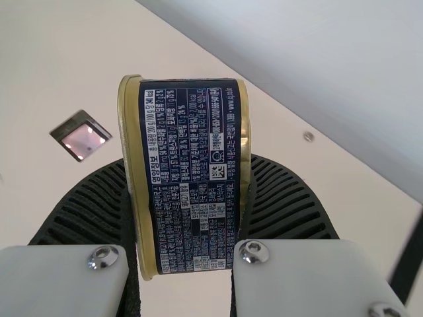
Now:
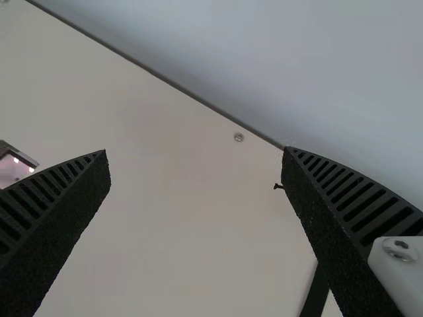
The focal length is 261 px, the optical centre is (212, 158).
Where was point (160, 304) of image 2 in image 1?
[207, 288]
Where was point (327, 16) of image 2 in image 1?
out of view
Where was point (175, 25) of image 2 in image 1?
[251, 12]
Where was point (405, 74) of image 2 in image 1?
out of view
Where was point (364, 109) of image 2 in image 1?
out of view
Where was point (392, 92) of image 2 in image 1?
out of view
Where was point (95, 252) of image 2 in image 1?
hidden
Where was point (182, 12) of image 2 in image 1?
out of view
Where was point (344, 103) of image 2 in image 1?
out of view
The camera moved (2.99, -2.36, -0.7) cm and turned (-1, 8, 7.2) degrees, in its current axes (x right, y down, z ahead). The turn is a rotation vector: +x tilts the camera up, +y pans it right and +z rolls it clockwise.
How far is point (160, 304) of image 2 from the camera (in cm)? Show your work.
Match in image 1: (207, 288)
Lens distortion: small
Corrected for the turn = (207, 288) rotated by (1, -8, -7.2) degrees = (187, 285)
Parallax in x = 187 − 160 = 27 px
Pixels from centre = 187 − 212 = -25 px
Depth = (focal length × move right − pixels from centre × move ahead) / parallax = (261 × 2.99 − (-25) × (-0.7)) / 27 = (780.39 − 17.5) / 27 = 762.89 / 27 = 28.3 cm
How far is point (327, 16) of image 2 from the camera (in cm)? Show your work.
Match in image 1: out of view, so can't triangulate
Depth ≈ 25.7 cm
